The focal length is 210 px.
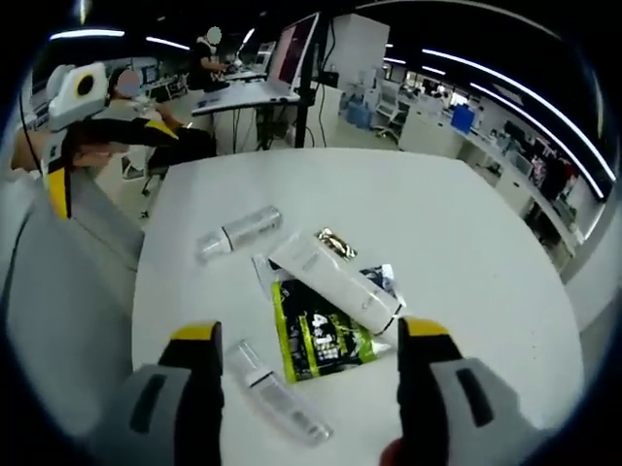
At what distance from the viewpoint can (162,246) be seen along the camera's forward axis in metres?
0.25

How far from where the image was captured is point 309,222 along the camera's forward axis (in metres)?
0.32

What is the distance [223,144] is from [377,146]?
2026 millimetres

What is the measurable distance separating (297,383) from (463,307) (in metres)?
0.26

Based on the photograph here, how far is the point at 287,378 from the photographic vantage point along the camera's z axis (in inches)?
6.34

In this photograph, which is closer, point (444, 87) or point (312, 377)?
point (312, 377)

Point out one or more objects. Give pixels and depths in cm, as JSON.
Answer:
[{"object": "white tube", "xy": [335, 277], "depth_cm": 21.4}]

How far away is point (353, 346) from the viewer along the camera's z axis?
0.622ft

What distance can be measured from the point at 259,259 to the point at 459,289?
30.8 centimetres

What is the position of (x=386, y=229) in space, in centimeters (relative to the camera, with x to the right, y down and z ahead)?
(12.9, -0.3, 32.5)

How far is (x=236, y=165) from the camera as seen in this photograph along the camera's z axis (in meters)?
0.41

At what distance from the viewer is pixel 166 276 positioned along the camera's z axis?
21.6 centimetres

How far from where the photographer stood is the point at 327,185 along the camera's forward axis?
1.281ft

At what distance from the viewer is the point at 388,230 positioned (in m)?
0.32

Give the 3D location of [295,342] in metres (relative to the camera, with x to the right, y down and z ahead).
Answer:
(-0.014, 0.114, 0.188)

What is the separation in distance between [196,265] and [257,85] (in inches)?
24.63

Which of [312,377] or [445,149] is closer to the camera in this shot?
[312,377]

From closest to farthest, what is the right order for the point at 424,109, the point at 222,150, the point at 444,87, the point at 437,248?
the point at 437,248 → the point at 222,150 → the point at 424,109 → the point at 444,87
